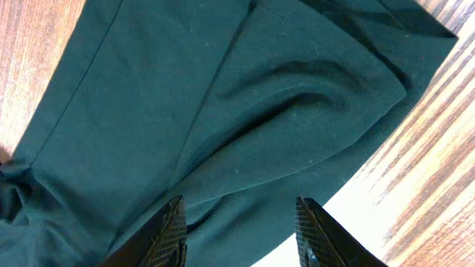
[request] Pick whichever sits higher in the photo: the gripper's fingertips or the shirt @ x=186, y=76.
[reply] The shirt @ x=186, y=76
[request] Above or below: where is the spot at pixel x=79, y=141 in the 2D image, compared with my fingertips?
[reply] Above
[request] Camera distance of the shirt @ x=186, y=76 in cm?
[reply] Approx. 24.7 centimetres
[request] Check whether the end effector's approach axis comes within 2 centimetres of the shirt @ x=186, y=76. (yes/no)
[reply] No
